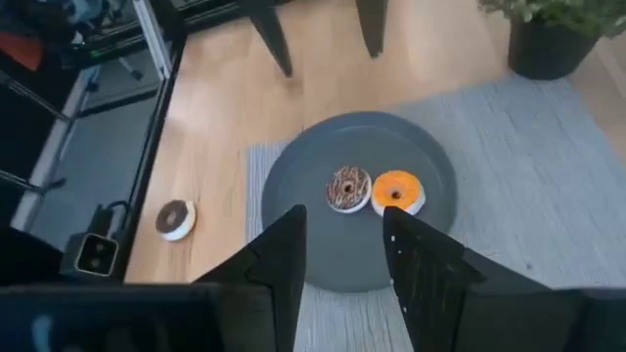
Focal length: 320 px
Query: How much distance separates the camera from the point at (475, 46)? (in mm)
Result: Approximately 375 mm.
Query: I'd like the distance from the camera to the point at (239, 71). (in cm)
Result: The depth is 49.6 cm.
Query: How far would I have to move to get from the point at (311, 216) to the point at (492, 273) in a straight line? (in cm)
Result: Estimated: 27.5 cm.
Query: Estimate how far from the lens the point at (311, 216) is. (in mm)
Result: Approximately 335 mm.
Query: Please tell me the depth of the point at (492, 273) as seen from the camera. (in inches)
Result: Looks like 2.5 in.
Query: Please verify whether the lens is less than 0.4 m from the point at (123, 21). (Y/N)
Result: N
